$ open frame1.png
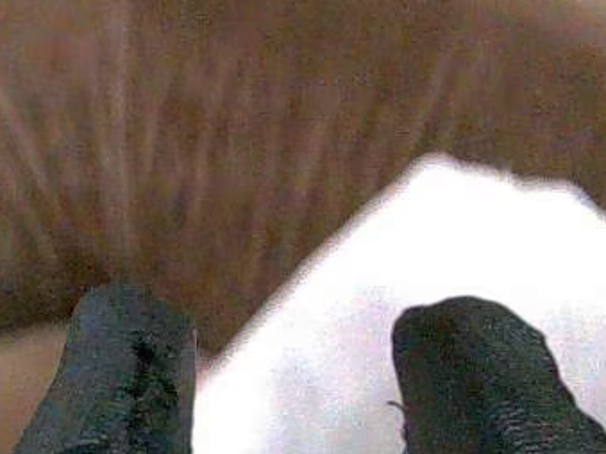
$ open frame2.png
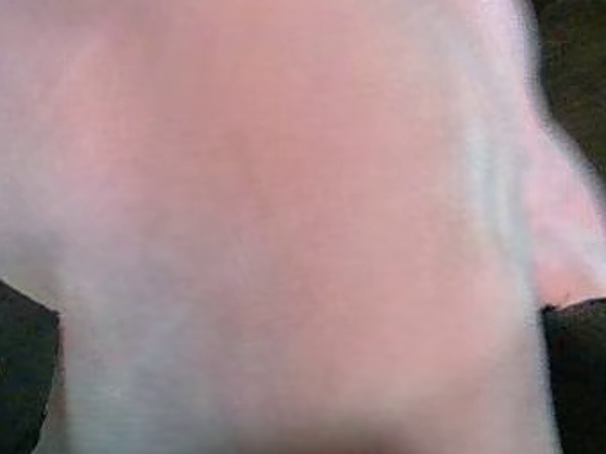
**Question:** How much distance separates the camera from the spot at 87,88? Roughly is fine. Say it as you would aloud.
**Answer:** Nine centimetres

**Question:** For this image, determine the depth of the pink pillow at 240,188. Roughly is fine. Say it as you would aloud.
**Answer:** Eight centimetres

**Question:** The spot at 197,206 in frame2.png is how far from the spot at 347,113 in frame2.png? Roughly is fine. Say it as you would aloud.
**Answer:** Two centimetres

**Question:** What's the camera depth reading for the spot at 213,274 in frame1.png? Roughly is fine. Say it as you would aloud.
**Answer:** Sixty-three centimetres

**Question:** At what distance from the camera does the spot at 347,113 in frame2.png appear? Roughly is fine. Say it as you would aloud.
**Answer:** Eight centimetres

